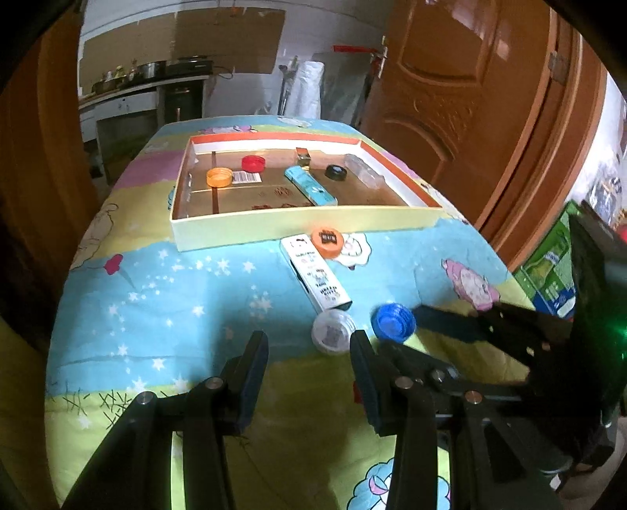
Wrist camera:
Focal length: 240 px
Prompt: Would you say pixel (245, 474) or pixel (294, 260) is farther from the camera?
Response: Pixel (294, 260).

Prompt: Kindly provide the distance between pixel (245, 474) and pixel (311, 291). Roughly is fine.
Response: 0.13m.

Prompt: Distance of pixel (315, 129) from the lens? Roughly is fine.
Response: 0.51m.

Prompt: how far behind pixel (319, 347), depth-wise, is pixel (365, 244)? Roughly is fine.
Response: 0.08m.

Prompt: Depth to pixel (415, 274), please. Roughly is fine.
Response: 0.22m.

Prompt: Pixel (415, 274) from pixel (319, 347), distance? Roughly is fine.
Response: 0.13m.

